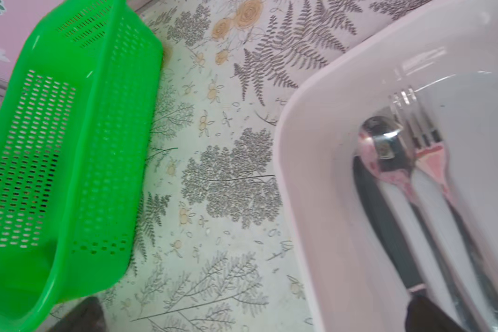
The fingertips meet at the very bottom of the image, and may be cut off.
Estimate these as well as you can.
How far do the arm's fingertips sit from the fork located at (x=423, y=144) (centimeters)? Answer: Around 17.6cm
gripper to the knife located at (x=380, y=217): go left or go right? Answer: Right
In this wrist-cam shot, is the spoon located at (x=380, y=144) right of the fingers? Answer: Yes
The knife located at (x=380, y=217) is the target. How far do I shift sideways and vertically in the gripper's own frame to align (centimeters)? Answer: Right: 8.9cm, down: 6.0cm
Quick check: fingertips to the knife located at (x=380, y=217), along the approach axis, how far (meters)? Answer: Around 0.111m
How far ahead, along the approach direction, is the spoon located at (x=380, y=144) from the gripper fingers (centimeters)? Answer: Around 12.6cm
